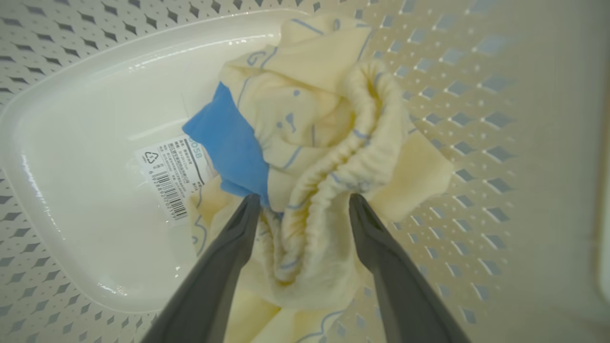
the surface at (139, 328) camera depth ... 18 centimeters
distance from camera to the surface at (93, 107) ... 16 centimeters
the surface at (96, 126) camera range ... 17 centimeters
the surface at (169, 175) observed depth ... 18 centimeters
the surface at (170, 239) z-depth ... 20 centimeters
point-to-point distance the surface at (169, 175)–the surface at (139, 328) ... 12 centimeters
